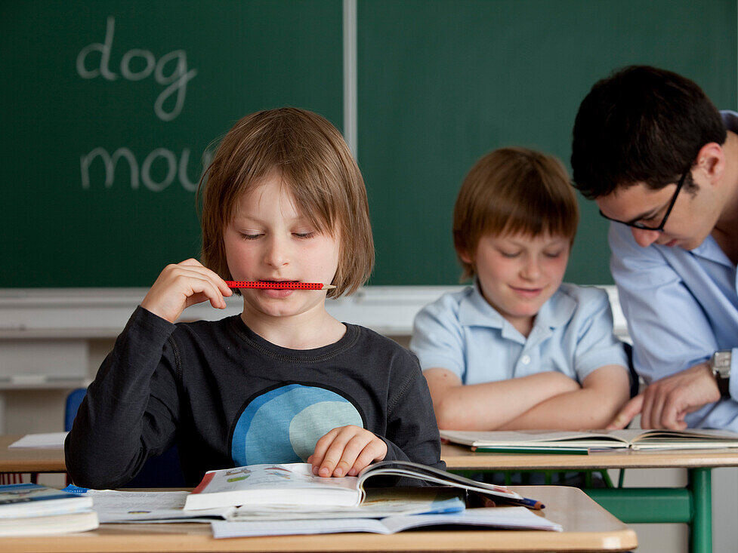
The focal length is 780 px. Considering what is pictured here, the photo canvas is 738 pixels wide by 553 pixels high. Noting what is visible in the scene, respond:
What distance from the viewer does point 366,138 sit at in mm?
2922

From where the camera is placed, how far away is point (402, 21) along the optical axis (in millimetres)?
2947

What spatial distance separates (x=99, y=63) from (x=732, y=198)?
2.18m

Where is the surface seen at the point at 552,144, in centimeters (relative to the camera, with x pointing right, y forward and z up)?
(71, 300, 51)

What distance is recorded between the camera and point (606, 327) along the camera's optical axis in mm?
1925

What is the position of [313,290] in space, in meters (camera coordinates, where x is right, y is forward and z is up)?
(-0.08, 1.16, -0.02)

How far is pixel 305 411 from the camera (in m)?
1.15

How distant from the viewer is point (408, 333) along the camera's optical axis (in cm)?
287

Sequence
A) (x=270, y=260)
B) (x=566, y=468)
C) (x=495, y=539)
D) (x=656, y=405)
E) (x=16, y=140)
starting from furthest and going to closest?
1. (x=16, y=140)
2. (x=656, y=405)
3. (x=566, y=468)
4. (x=270, y=260)
5. (x=495, y=539)

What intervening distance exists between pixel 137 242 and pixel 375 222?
0.88 m

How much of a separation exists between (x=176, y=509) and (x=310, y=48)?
7.72 ft

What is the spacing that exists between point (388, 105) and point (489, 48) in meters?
0.46

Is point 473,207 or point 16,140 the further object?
point 16,140

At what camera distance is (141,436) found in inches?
42.6

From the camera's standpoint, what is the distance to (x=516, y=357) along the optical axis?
1932mm

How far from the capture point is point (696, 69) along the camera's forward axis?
120 inches

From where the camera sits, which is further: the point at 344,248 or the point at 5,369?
the point at 5,369

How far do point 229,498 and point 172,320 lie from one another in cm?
28

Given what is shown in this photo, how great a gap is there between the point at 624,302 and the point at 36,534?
161 cm

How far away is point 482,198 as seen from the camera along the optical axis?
6.36 feet

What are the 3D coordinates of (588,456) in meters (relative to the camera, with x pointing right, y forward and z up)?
(0.37, 1.32, -0.30)

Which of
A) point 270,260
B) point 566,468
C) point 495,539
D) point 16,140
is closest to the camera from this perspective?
point 495,539
